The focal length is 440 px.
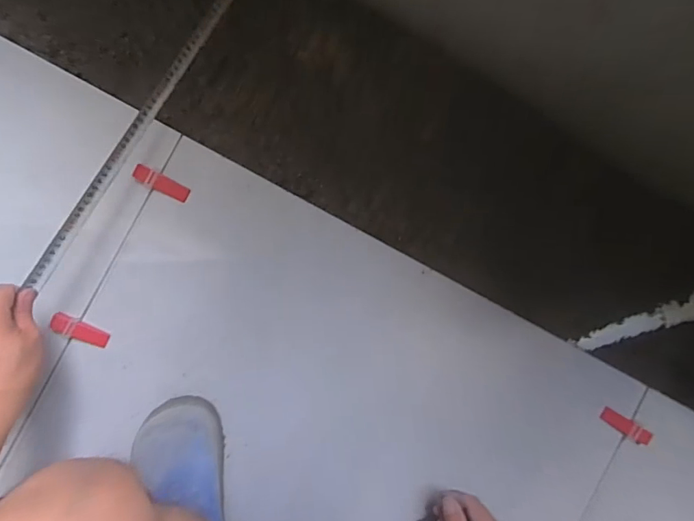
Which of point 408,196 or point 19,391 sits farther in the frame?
point 408,196

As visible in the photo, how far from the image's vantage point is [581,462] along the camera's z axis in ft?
2.17

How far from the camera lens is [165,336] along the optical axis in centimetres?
60.1

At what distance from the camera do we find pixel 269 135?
0.60m

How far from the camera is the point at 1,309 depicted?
46.6 centimetres

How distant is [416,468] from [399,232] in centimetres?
33.8

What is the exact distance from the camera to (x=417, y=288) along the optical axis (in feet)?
2.02

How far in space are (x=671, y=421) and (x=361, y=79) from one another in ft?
2.26

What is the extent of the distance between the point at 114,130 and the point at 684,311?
0.83 meters

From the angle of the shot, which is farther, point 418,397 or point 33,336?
point 418,397

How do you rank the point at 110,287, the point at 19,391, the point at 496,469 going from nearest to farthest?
1. the point at 19,391
2. the point at 110,287
3. the point at 496,469

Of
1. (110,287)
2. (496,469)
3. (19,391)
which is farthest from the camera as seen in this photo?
(496,469)

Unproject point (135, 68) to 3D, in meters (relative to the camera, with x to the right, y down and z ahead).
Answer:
(-0.287, -0.260, 0.597)

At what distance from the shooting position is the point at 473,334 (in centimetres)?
63.7

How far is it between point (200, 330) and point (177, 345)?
36mm

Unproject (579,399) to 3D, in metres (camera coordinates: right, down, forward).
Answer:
(0.343, 0.205, 0.646)

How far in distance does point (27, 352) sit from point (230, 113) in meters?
0.37

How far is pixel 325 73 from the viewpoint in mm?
609

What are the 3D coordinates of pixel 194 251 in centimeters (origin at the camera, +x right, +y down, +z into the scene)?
(-20.9, -1.2, 60.4)

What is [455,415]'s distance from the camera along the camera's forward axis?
0.65m

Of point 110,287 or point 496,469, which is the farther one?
point 496,469

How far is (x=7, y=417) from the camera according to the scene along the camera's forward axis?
0.44 meters

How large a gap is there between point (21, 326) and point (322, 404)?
0.38 meters
